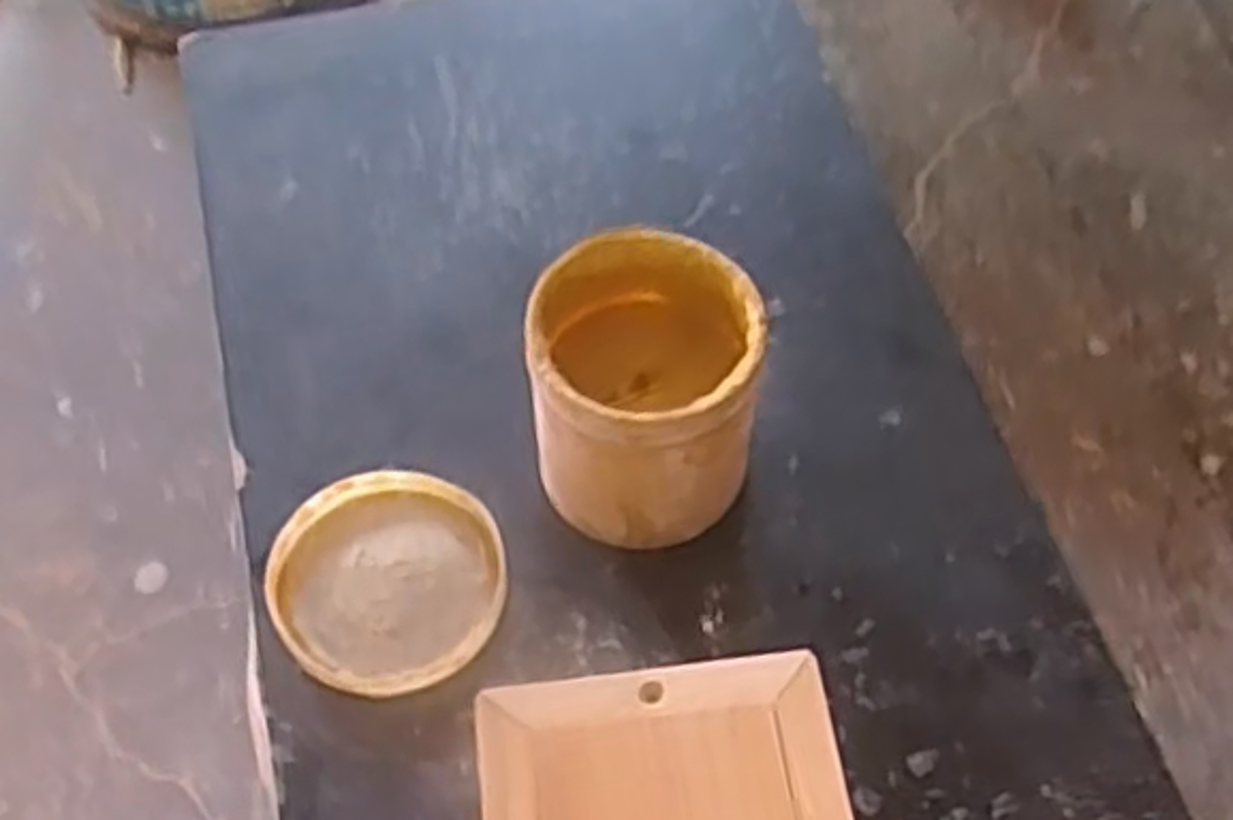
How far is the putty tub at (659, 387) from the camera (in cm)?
47.7
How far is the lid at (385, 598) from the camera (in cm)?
48.3
